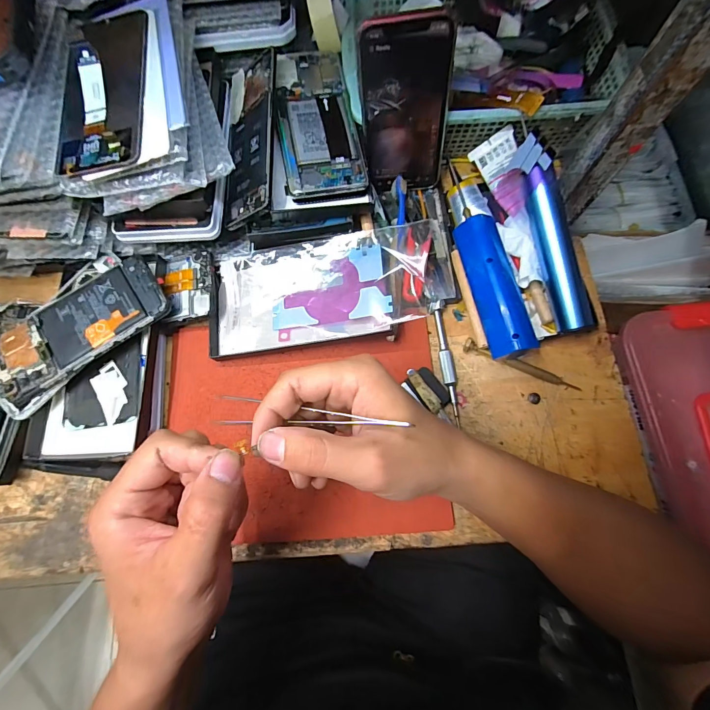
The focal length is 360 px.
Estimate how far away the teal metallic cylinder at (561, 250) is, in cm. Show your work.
Edge pixels: (533, 167), (578, 331)
Real size across the line of sight ≈ 15.3 cm
Apparent size = √((578 − 533)² + (331 − 167)²) = 170 px
Depth = focal length × real size / apparent size = 360 × 15.3 / 170 = 32.4 cm
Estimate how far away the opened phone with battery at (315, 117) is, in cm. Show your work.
Edge pixels: (303, 53), (329, 197)
Real size across the line of sight ≈ 14.0 cm
Apparent size = √((329 − 303)² + (197 − 53)²) = 146 px
Depth = focal length × real size / apparent size = 360 × 14.0 / 146 = 34.5 cm
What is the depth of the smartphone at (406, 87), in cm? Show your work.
Edge pixels: (408, 11), (415, 189)
Real size across the line of sight ≈ 16.0 cm
Apparent size = √((415 − 408)² + (189 − 11)²) = 178 px
Depth = focal length × real size / apparent size = 360 × 16.0 / 178 = 32.4 cm
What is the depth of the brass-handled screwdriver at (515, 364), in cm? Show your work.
Edge pixels: (465, 342), (580, 390)
Real size across the line of sight ≈ 11.6 cm
Apparent size = √((580 − 465)² + (390 − 342)²) = 125 px
Depth = focal length × real size / apparent size = 360 × 11.6 / 125 = 33.4 cm
